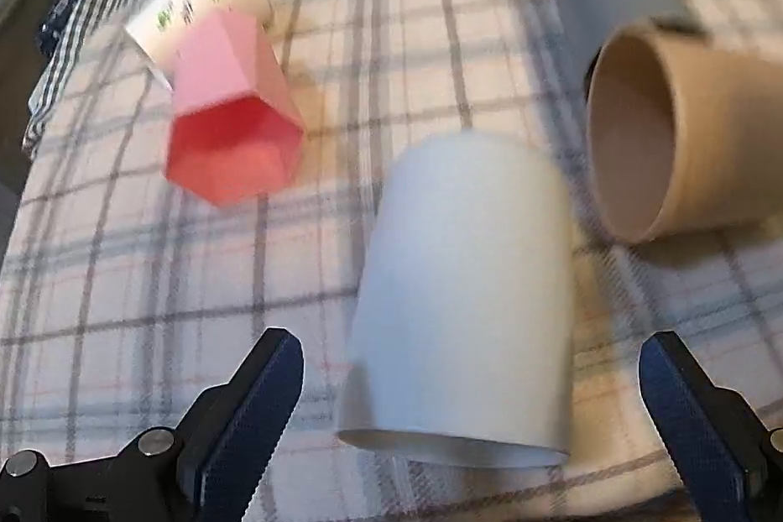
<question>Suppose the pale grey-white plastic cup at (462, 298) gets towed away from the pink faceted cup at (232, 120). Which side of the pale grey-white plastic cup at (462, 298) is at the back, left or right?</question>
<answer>left</answer>
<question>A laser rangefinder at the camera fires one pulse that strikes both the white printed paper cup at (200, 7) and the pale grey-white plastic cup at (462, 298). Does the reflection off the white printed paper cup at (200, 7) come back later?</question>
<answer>yes</answer>
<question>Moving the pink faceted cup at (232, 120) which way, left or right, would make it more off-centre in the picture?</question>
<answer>left</answer>
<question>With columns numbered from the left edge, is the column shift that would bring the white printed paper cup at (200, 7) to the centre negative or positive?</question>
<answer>positive</answer>
